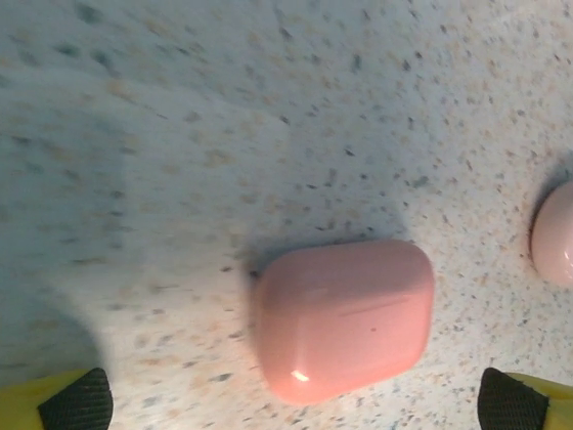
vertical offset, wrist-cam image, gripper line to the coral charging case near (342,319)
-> 0.3 inches up
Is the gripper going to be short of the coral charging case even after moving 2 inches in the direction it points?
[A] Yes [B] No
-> B
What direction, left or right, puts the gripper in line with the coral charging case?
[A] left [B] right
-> B
